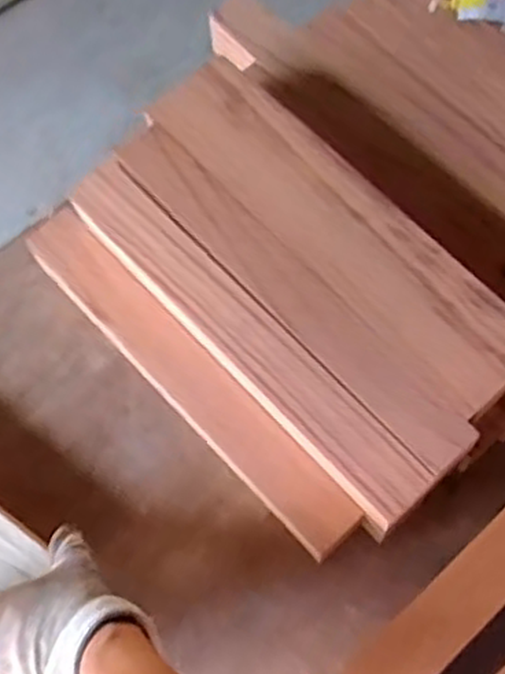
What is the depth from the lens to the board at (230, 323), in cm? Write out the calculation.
Opposite edges: (83, 180), (411, 506)
True size parallel to the image plane ≈ 35.7 cm
Size in pixels = √((411 − 83)² + (506 − 180)²) = 462 px
Focal length ≈ 760 px
Distance from the camera = focal length × true size / size in pixels = 760 × 35.7 / 462 = 58.7 cm
